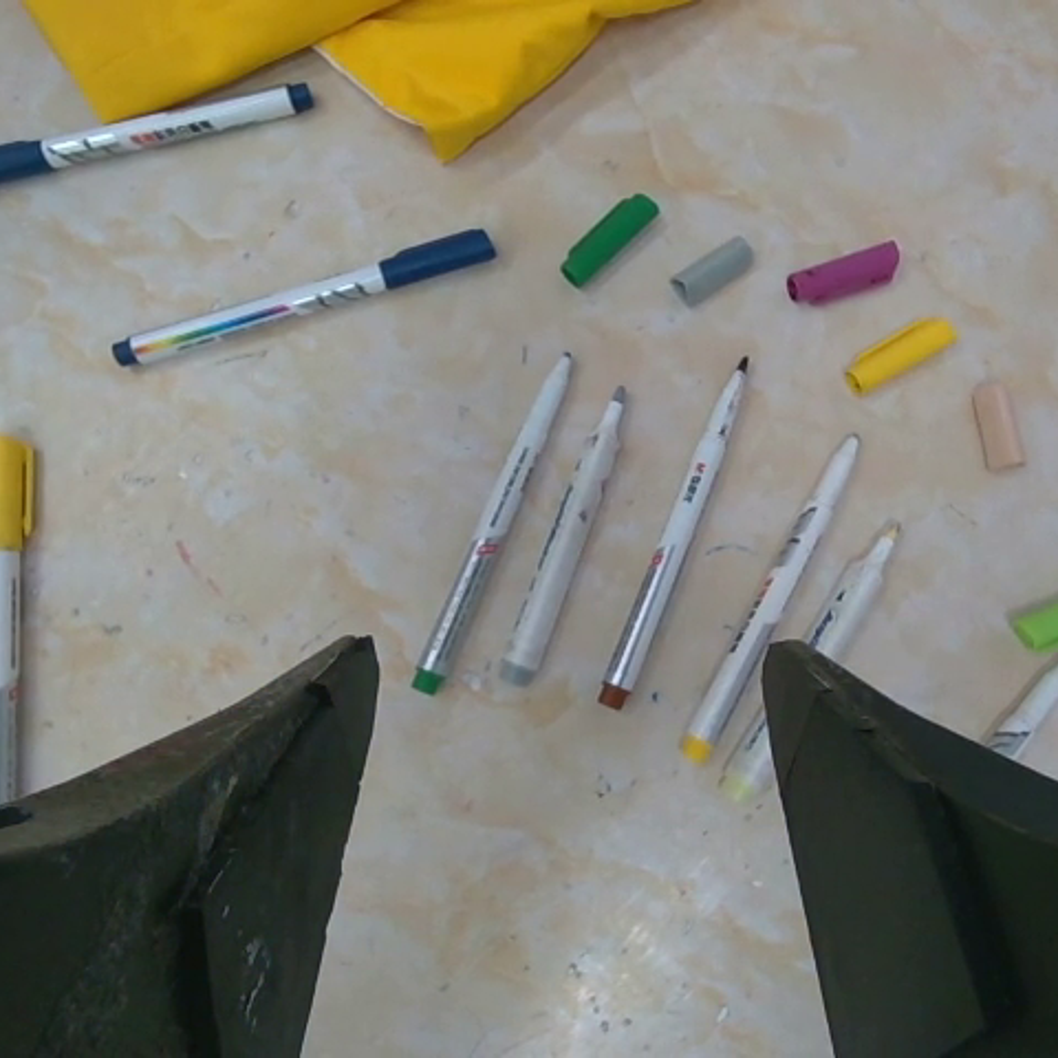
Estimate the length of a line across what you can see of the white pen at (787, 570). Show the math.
True size ≈ 12.8 cm
Edge pixels: (689, 758), (857, 438)
Size in the image = √((857 − 689)² + (758 − 438)²) = 361 px
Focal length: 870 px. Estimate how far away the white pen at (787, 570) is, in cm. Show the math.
Distance from the camera = focal length × true size ÷ size in the image = 870 × 12.8 ÷ 361 = 30.8 cm
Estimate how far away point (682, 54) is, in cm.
34.0
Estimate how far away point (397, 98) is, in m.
0.311
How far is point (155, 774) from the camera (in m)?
0.087
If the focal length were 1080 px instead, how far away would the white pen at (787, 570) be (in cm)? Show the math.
Distance from the camera = focal length × true size ÷ size in the image = 1080 × 12.8 ÷ 361 = 38.3 cm
